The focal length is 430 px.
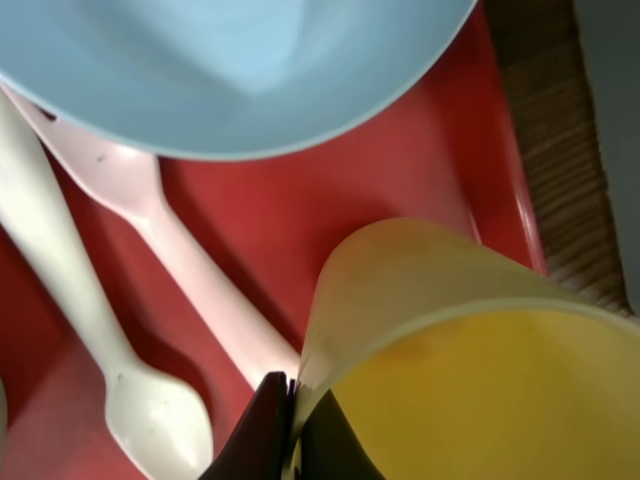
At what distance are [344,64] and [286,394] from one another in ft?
0.255

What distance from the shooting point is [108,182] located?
120mm

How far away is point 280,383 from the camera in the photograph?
0.278 feet

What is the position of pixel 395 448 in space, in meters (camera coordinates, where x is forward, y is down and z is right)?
(0.120, 0.058, 0.021)

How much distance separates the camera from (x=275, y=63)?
12.4 cm

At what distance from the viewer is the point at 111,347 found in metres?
0.133

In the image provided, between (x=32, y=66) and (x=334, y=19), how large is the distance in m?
0.076

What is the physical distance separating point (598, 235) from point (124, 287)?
18.5 centimetres

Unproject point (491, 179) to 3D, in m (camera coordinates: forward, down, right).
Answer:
(0.152, -0.021, 0.059)

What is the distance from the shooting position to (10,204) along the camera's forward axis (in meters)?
0.114

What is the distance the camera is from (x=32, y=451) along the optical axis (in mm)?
149

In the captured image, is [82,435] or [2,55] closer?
[2,55]

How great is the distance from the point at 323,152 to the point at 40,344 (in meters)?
0.112

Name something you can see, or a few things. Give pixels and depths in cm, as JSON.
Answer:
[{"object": "cup", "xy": [511, 360], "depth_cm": 11.7}, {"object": "light blue bowl", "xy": [204, 67], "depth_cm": 12.0}, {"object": "white spoon", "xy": [46, 267], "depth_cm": 12.1}]

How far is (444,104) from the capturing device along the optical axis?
14.5 cm

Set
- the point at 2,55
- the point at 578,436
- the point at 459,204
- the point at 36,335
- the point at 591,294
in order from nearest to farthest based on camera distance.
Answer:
the point at 2,55 → the point at 578,436 → the point at 36,335 → the point at 459,204 → the point at 591,294

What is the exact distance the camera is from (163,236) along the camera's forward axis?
129 mm
